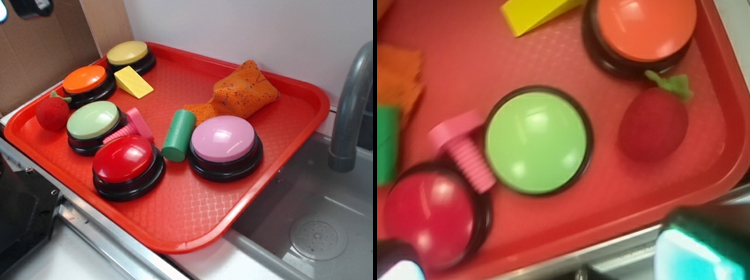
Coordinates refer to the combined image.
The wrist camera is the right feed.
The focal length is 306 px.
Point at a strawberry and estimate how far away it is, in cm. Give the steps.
Location: (653, 125)
Endpoints: (649, 162), (659, 76)
Size in the image = sqrt((659 - 649)^2 + (162 - 76)^2) = 87 px
Real size ≈ 6.2 cm
Distance = focal length * real size / size in the image = 306 * 6.2 / 87 = 21.8 cm
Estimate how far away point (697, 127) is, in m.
0.241
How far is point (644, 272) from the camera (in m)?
0.242
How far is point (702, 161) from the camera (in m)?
0.240
